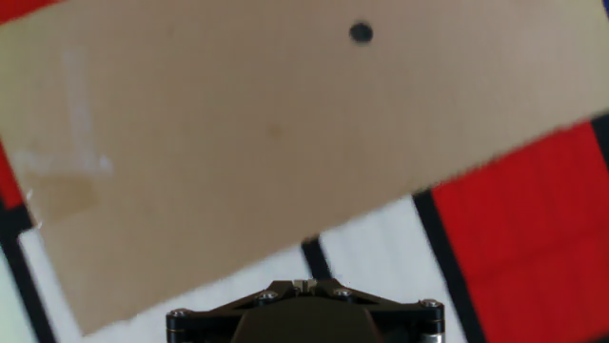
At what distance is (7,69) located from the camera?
1.152 ft

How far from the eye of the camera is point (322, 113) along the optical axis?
1.187 ft
